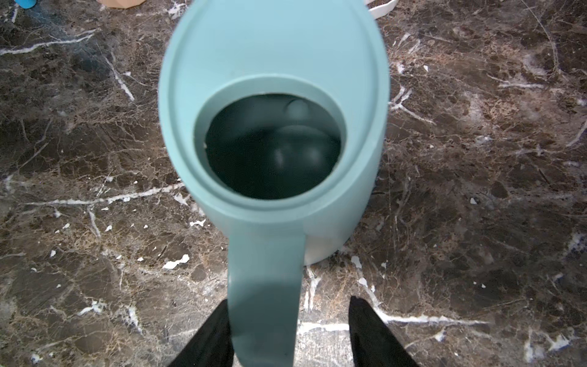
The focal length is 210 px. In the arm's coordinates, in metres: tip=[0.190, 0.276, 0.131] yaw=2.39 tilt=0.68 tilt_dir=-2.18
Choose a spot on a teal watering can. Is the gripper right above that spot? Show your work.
Teal watering can: at (274, 82)
Going straight down, the gripper lands at: (292, 306)
Error right in the image: about -0.003 m
Error up in the image: about 0.079 m
Image right, in the arm's axes = (cos(yaw), sin(yaw)) = (cos(2.39), sin(2.39)) = (-0.731, 0.683)
Image up, in the arm's axes = (-sin(yaw), cos(yaw)) = (-0.683, -0.731)
Move = error right * image right + error up * image up = -0.003 * (-0.731, 0.683) + 0.079 * (-0.683, -0.731) = (-0.052, -0.060) m
Target = tip + move = (0.190, 0.276) + (-0.052, -0.060) = (0.138, 0.216) m
Distance to move = sqrt((-0.052)^2 + (-0.060)^2) = 0.079 m
Lined up (within 0.02 m)? 0.079 >= 0.02, so no
